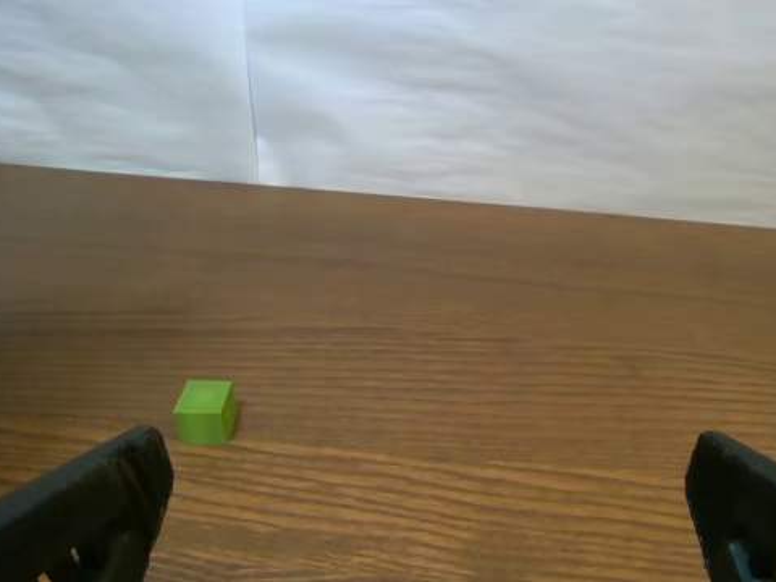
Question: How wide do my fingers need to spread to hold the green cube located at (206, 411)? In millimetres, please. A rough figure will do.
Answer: about 34 millimeters

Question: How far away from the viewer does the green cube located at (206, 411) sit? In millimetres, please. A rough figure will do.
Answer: about 299 millimeters

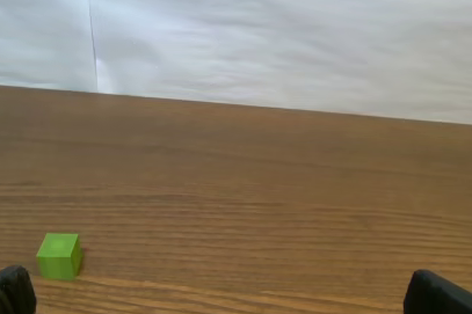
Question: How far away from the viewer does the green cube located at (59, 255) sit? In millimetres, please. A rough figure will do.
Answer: about 299 millimeters

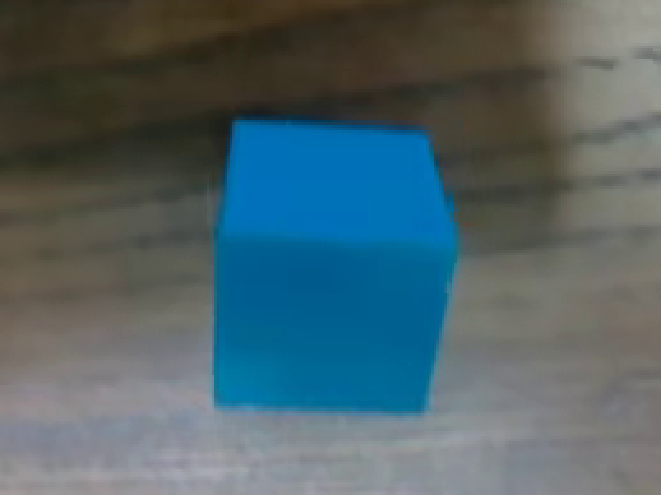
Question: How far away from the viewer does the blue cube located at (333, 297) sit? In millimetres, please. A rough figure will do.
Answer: about 91 millimeters

